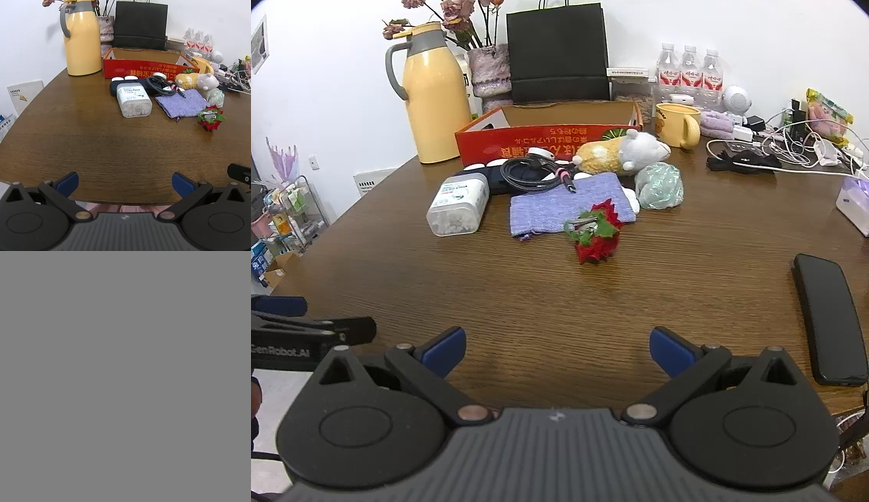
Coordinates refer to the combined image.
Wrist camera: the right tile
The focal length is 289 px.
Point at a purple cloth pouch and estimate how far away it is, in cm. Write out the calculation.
Location: (560, 209)
Edges: (509, 212), (627, 196)
Apparent size = √((627 − 509)² + (212 − 196)²) = 119 px
True size ≈ 14.2 cm
Depth = focal length × true size ÷ apparent size = 289 × 14.2 ÷ 119 = 34.5 cm
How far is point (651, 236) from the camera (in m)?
0.305
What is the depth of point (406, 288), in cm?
27.3
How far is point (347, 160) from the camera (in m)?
1.090
